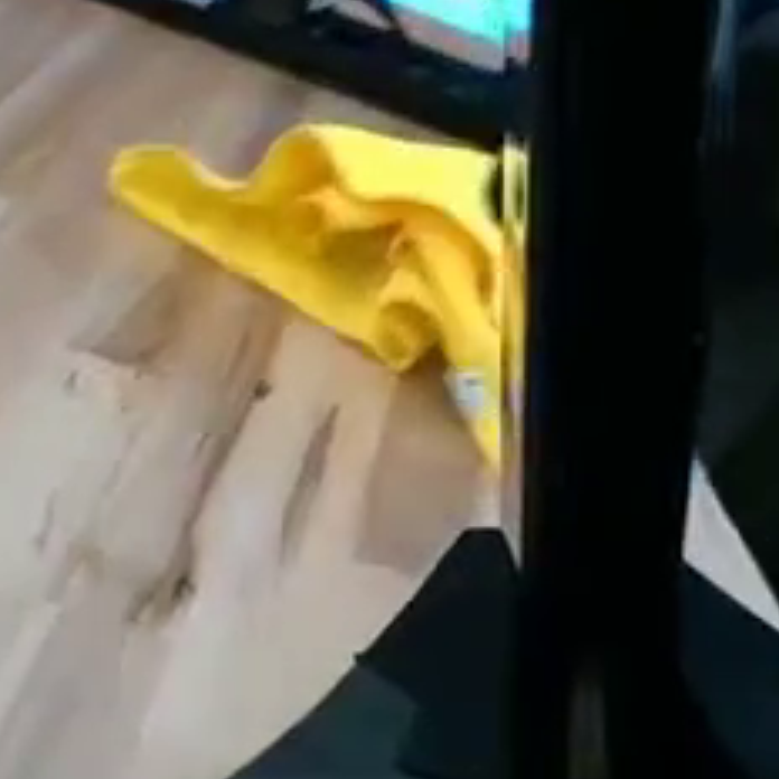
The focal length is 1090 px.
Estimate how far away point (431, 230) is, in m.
0.462
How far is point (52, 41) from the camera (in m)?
0.587
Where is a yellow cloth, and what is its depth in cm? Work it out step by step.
Position in the image: (357, 226)
Edge pixels: (306, 311), (422, 146)
Size in the image = √((422 − 306)² + (311 − 146)²) = 202 px
Physical size ≈ 9.0 cm
Distance = focal length × physical size / size in the image = 1090 × 9.0 / 202 = 48.6 cm
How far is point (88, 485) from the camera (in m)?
0.383
